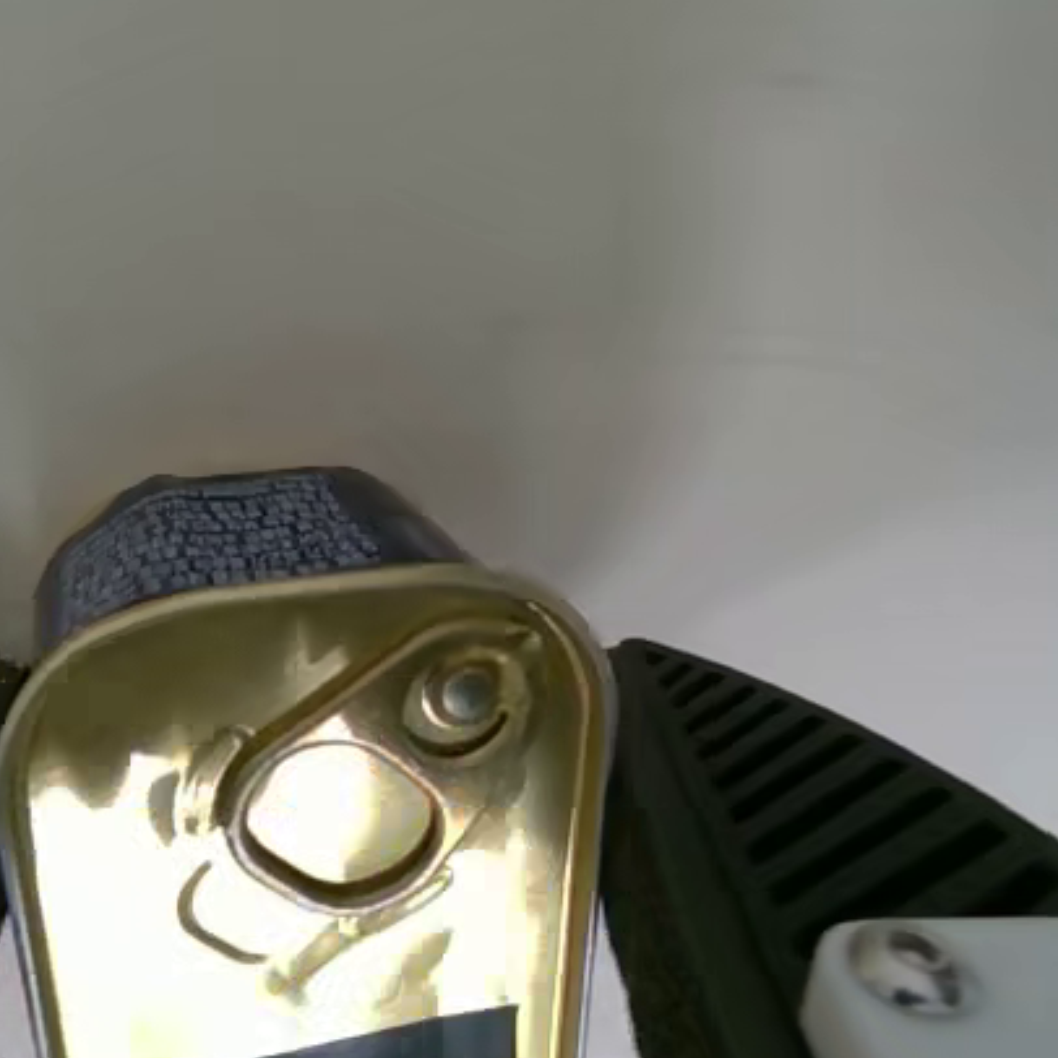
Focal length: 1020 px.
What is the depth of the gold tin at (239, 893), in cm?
9.7
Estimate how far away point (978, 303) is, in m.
0.134
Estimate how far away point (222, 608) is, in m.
0.089
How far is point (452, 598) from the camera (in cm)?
9.0
